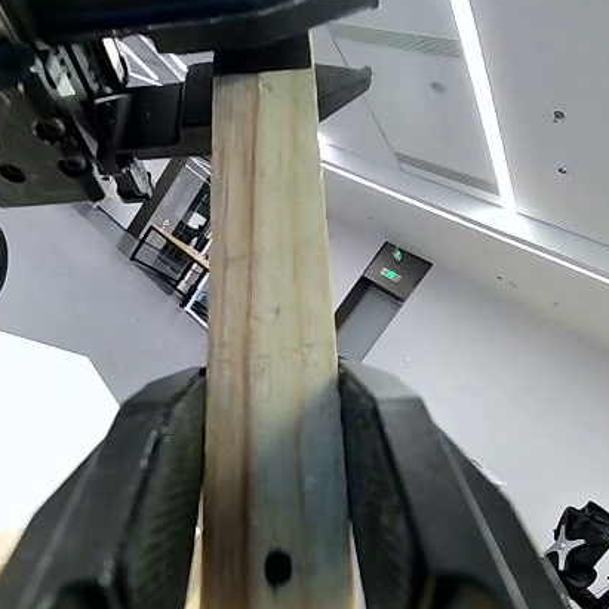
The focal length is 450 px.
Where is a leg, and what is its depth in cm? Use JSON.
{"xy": [264, 307], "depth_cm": 10.1}
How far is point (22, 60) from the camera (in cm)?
12.3
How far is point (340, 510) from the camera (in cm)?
8.4
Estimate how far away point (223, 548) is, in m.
0.08
